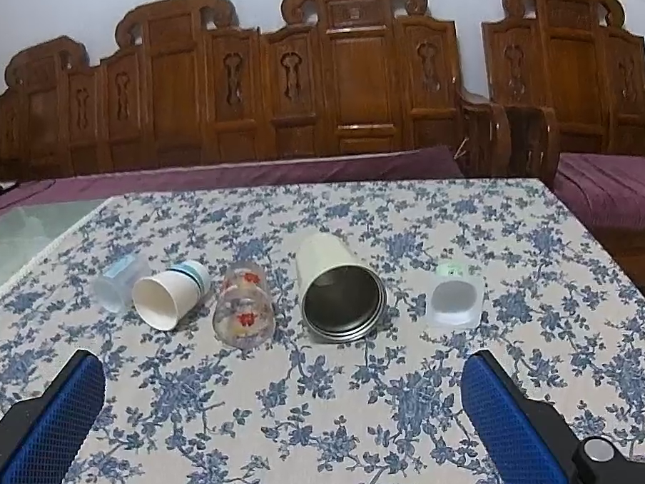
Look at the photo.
In real life, the white paper cup at (163, 298) is about 10 cm long.
The distance between the lens and the white paper cup at (163, 298) is 50 cm.
The true width of the white paper cup at (163, 298) is 6 cm.
